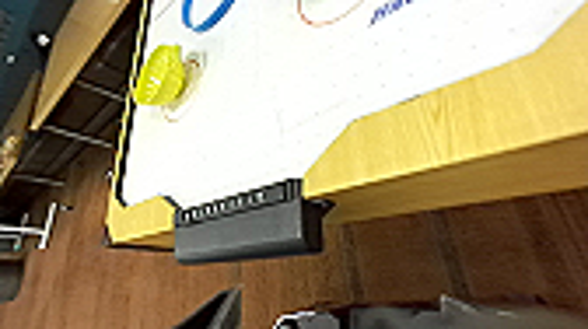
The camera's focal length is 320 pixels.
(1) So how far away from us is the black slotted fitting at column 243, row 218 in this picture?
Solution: 342 mm
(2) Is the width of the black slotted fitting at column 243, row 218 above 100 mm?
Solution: No
